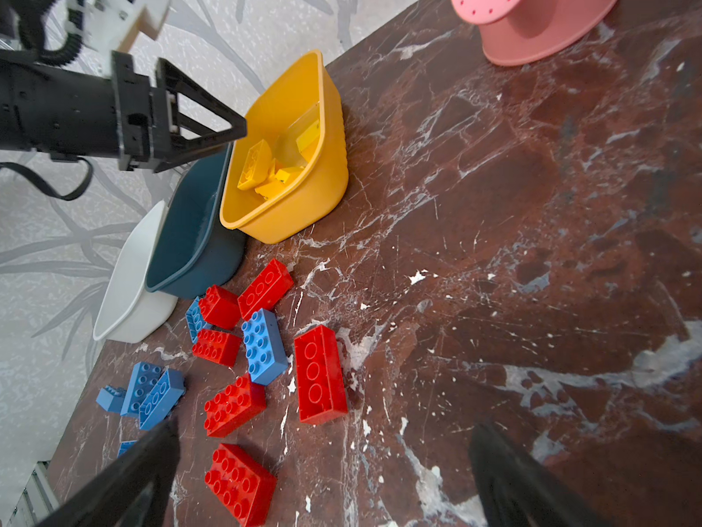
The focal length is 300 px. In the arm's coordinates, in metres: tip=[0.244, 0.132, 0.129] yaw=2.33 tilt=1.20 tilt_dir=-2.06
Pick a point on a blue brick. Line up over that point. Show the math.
Blue brick: at (262, 337)
Where the gripper would land: (447, 458)
Error right in the picture ≈ -0.143 m
Error up in the picture ≈ 0.099 m
Picture right, in the arm's axes = (cos(yaw), sin(yaw)) = (cos(2.33), sin(2.33)) = (-0.688, 0.725)
Picture up, in the arm's axes = (-sin(yaw), cos(yaw)) = (-0.725, -0.688)
Move = error right × picture right + error up × picture up = -0.143 × (-0.688, 0.725) + 0.099 × (-0.725, -0.688) = (0.027, -0.172) m
Target = tip + move = (0.244, 0.132) + (0.027, -0.172) = (0.271, -0.040) m
Distance to move = √(0.027² + (-0.172)²) = 0.174 m
Lined up to begin with (within 0.02 m)? 0.174 ≥ 0.02, so no
